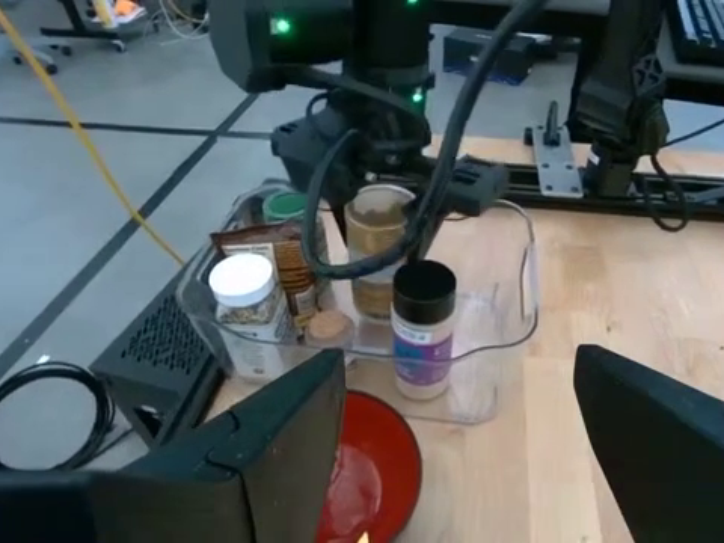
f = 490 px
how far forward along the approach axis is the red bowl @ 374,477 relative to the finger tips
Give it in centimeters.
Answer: 15 centimeters
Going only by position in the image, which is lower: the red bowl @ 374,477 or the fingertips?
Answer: the red bowl @ 374,477
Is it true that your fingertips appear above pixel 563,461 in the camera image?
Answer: yes
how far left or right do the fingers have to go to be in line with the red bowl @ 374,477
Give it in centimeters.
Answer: left by 3 centimeters
